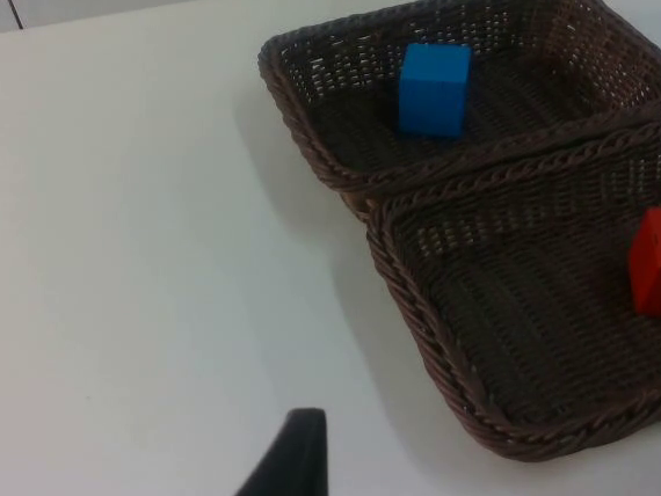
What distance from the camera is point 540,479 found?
39.9 cm

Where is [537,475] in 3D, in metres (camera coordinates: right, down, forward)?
(0.117, 0.129, 0.401)

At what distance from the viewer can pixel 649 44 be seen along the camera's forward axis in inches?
21.84

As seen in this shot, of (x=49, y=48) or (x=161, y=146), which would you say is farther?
(x=49, y=48)

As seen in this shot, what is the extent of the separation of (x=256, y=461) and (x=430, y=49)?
0.33 meters

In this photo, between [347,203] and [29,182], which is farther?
[29,182]

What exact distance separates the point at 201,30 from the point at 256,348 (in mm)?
376

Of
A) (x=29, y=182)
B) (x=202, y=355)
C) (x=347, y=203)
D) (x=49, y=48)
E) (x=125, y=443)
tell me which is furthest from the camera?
(x=49, y=48)

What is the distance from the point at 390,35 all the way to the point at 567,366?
0.31 m

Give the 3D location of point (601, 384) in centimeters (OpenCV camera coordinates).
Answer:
(16.3, 8.2, 42.7)

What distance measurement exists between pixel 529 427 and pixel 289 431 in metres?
0.26

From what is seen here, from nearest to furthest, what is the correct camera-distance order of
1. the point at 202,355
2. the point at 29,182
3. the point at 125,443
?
the point at 125,443, the point at 202,355, the point at 29,182

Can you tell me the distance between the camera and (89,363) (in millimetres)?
458

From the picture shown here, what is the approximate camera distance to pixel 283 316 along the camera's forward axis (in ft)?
1.56

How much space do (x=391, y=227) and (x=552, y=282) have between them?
12.1 cm

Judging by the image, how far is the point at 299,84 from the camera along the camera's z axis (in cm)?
57.9

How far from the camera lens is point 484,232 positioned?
0.49 meters

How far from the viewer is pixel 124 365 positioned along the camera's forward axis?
1.496 ft

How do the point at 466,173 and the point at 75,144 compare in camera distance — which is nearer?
the point at 466,173

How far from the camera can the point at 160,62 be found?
0.67 m

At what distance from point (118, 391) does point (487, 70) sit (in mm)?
406

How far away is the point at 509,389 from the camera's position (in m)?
0.42

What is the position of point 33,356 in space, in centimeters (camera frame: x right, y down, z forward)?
(-19.0, 7.0, 46.2)
